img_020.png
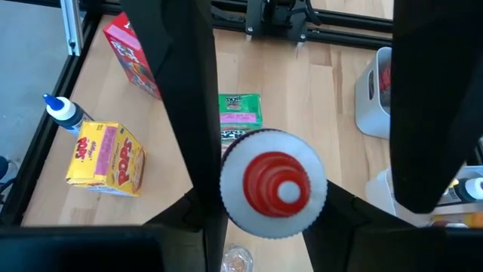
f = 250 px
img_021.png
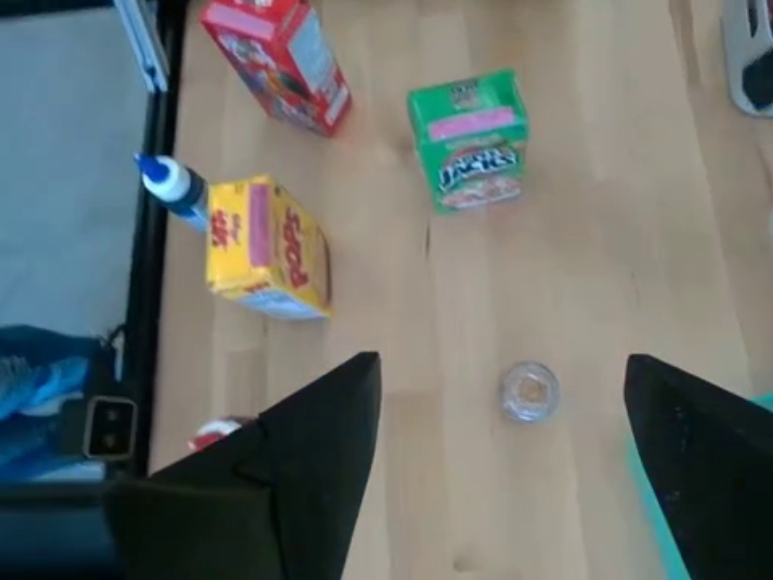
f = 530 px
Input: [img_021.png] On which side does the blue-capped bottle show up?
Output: Left.
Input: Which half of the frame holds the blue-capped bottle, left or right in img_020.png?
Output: Left.
